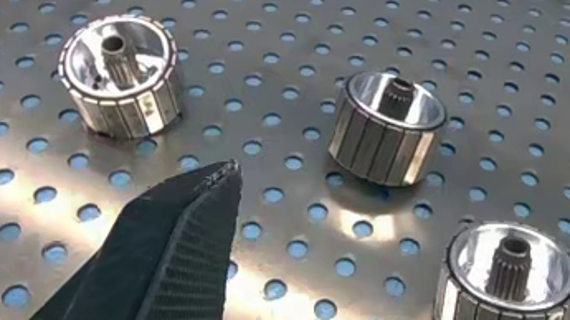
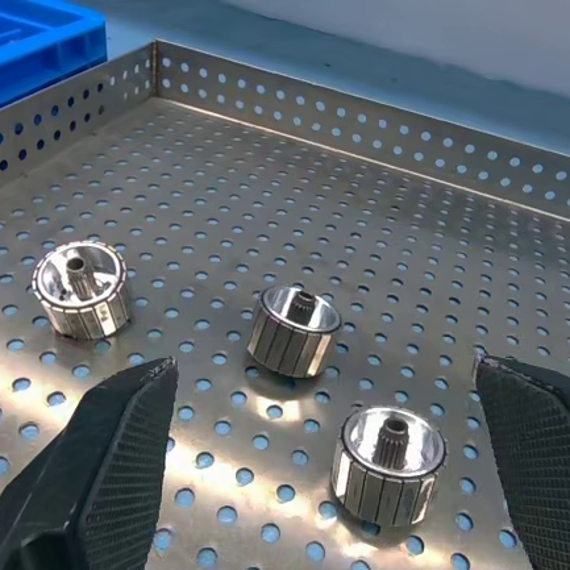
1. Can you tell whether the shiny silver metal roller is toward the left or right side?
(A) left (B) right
(A)
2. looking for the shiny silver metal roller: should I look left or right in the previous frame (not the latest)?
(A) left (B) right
(A)
